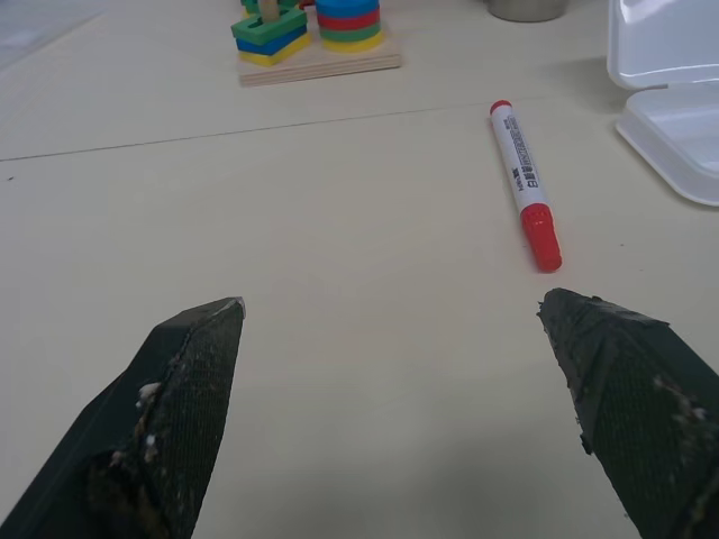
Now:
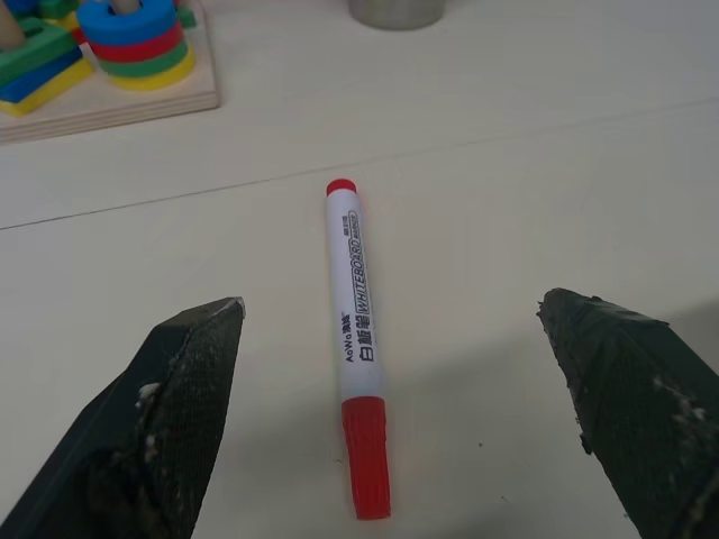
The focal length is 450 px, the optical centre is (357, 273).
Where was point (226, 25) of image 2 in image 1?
[394, 20]
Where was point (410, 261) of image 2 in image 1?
[555, 146]
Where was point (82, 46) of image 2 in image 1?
[308, 24]
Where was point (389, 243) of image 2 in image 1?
[538, 137]
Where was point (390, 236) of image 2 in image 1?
[538, 134]
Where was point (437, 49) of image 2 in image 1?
[560, 35]
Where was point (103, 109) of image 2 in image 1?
[325, 62]
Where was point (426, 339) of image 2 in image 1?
[571, 184]
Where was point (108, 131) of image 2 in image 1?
[324, 79]
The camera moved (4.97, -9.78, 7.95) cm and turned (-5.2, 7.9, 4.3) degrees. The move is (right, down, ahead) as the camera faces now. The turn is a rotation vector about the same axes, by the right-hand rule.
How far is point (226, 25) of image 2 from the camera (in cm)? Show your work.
In image 1: (394, 20)
Lens distortion: small
Corrected for the turn = (394, 20) rotated by (5.2, -7.9, -4.3) degrees = (310, -37)
Disparity in x = 310 − 226 = 84 px
Pixels from centre = 310 − 357 = -47 px
Depth = (focal length × move right − pixels from centre × move ahead) ÷ disparity = (450 × 4.97 − (-47) × 7.95) ÷ 84 = (2236.5 − (-373.65)) ÷ 84 = 2610.15 ÷ 84 = 31.1 cm
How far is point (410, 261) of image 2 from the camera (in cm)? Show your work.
In image 1: (555, 146)
Lens distortion: small
Corrected for the turn = (555, 146) rotated by (5.2, -7.9, -4.3) degrees = (478, 96)
Disparity in y = 96 − 261 = -165 px
Pixels from centre = 96 − 273 = -177 px
Depth = (focal length × move down − pixels from centre × move ahead) ÷ disparity = (450 × (-9.78) − (-177) × 7.95) ÷ (-165) = (-4401 − (-1407.15)) ÷ (-165) = -2993.85 ÷ (-165) = 18.1 cm
